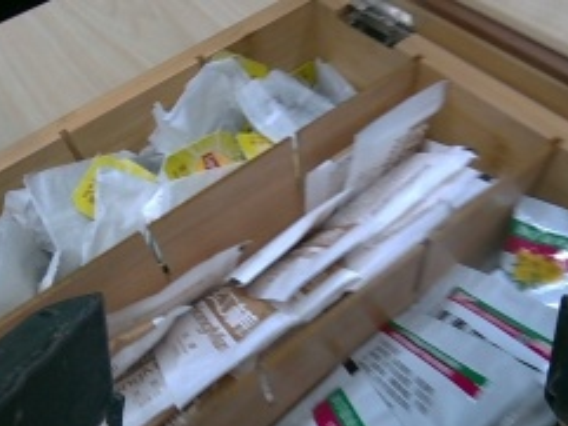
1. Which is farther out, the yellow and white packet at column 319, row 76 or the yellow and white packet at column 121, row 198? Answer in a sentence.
The yellow and white packet at column 319, row 76 is deeper.
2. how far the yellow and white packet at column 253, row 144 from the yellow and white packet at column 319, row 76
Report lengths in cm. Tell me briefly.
Approximately 6.9 centimeters.
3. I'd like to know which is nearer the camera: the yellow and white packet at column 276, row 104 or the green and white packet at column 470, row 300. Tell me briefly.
Closer: the green and white packet
